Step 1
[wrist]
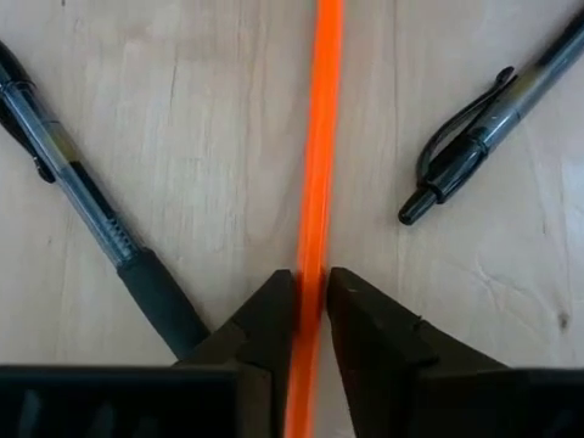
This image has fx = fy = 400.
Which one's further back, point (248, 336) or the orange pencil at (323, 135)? the orange pencil at (323, 135)
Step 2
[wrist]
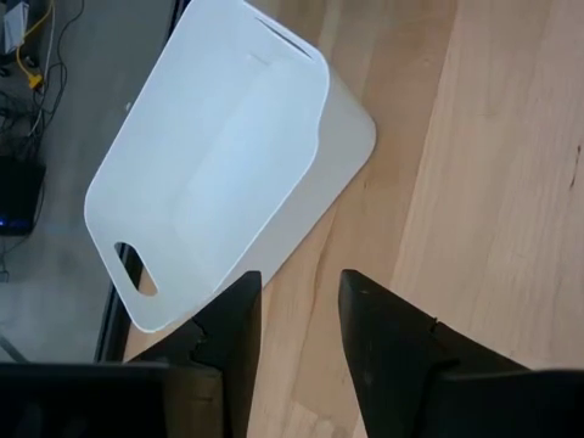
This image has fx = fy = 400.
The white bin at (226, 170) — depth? about 32.7 centimeters
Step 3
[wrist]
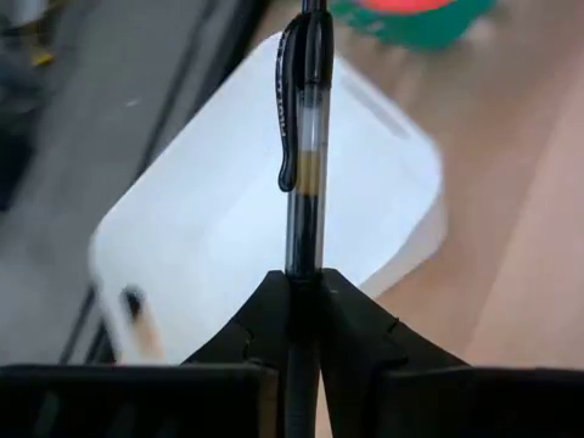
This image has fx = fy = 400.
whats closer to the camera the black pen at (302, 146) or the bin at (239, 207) the black pen
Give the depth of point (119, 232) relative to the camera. about 26.1 centimeters
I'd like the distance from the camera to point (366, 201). about 25.5 centimeters
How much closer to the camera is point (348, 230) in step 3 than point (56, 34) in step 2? 244.4 centimeters
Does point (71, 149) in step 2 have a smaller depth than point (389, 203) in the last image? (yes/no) no
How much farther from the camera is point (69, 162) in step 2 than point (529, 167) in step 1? 224.8 centimeters
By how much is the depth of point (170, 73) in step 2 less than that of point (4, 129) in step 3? 238.9 centimeters
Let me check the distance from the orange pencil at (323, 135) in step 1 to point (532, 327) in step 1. about 6.4 centimeters
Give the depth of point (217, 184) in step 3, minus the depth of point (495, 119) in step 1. 19.6 centimeters
